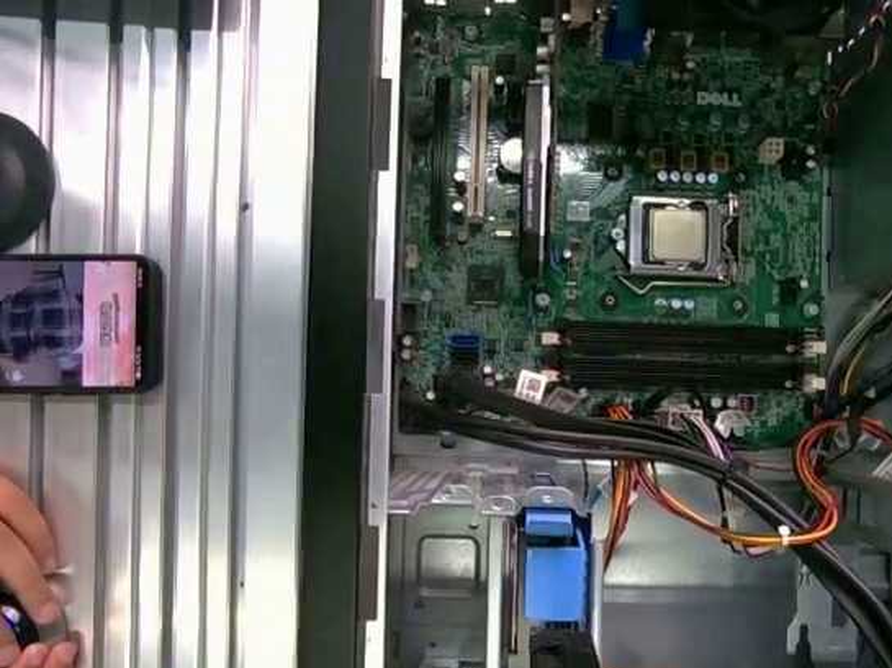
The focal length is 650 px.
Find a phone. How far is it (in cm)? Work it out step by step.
Position in the image: (82, 315)
Opposite edges: (81, 254), (81, 393)
Span in the image = 393 − 254 = 139 px
Physical span ≈ 8.0 cm
Distance = focal length × physical span ÷ span in the image = 650 × 8.0 ÷ 139 = 37.4 cm
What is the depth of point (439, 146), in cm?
36.6
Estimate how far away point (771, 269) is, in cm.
37.6
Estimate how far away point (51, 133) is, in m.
0.380
